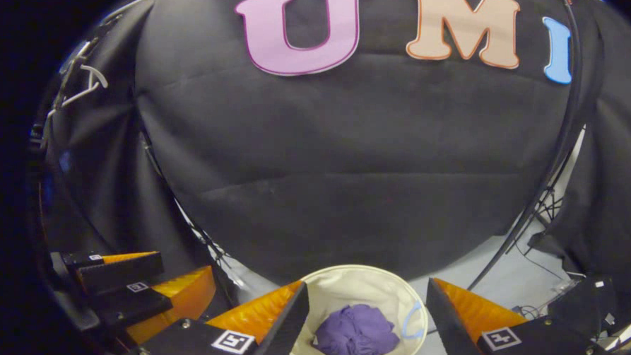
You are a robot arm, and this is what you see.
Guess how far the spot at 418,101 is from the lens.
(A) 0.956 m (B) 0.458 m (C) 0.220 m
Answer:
(B) 0.458 m
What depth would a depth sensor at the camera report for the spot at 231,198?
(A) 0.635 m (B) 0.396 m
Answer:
(A) 0.635 m
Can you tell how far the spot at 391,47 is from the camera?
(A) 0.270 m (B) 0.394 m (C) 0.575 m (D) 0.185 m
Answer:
(B) 0.394 m
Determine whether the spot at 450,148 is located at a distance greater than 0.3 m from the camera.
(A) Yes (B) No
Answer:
(A) Yes
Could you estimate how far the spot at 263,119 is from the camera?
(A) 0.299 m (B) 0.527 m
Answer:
(B) 0.527 m
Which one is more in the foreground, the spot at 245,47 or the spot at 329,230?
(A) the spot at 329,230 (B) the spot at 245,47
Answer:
(B) the spot at 245,47
